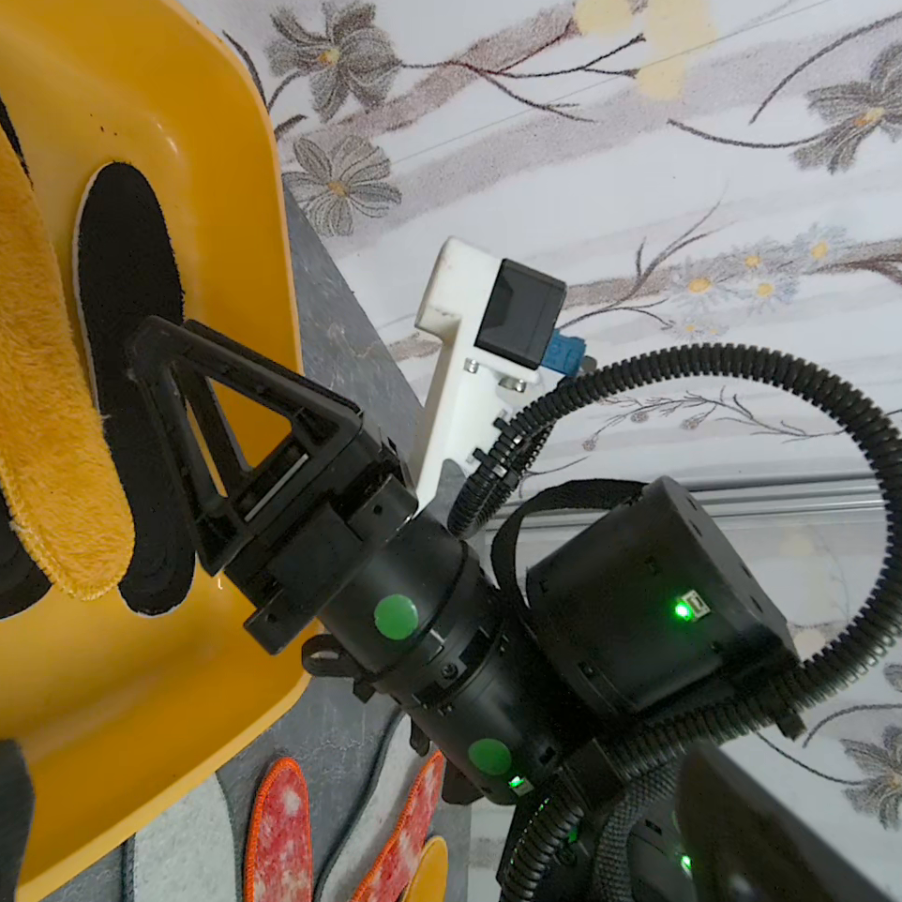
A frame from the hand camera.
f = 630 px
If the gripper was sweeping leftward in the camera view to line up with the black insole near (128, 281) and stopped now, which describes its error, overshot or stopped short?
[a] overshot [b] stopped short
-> [b]
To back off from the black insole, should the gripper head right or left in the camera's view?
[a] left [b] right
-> [b]
